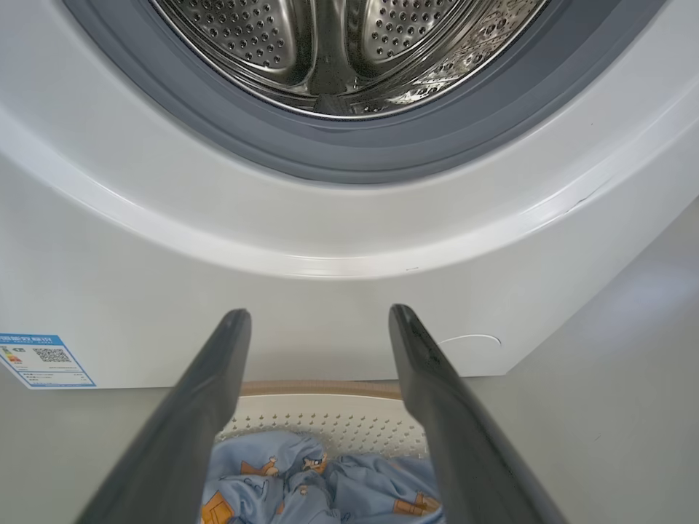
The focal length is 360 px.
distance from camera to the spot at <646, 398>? Roughly 21.0 inches.
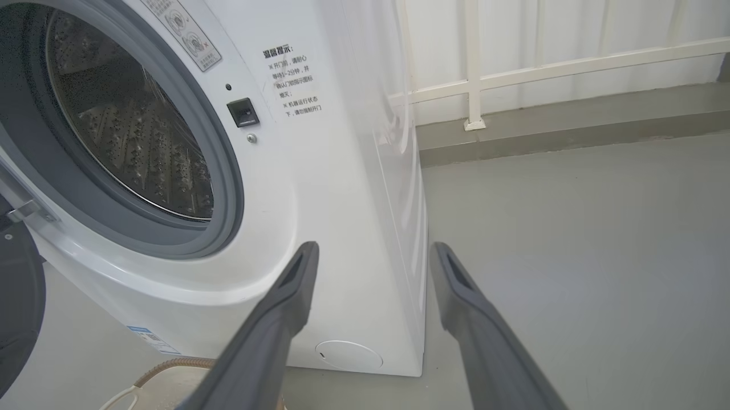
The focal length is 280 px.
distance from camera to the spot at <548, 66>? Roughly 30.9 inches.
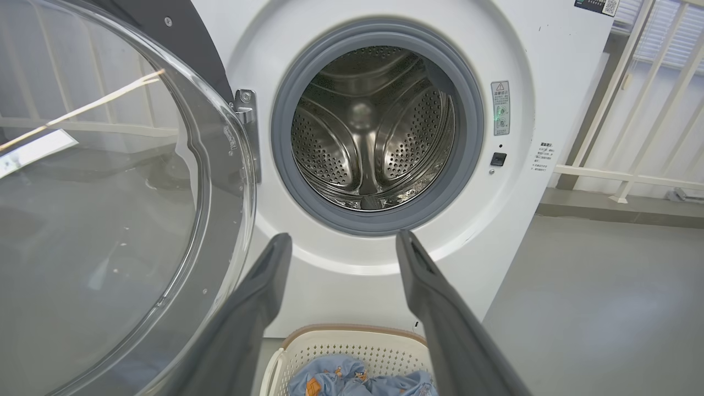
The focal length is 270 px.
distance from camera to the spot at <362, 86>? Roughly 24.0 inches.
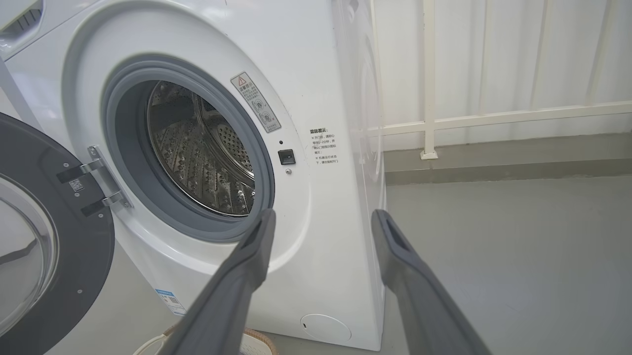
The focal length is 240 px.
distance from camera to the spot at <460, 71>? Roughly 33.5 inches.
